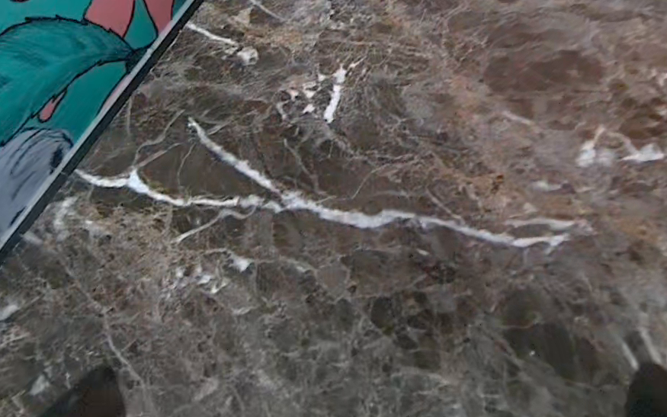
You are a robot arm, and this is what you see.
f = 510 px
camera depth of the point at (410, 130) (centimetres) ... 29.7
the point at (408, 348)–the point at (29, 292) distance (centimetres) ... 20.3
camera depth of the point at (408, 348) (centimetres) ... 25.2
camera depth of the point at (646, 309) (centimetres) ... 23.7
camera range to the point at (29, 292) (centimetres) ... 30.1
the point at (456, 221)/the point at (303, 19) farther from lens ... point at (303, 19)
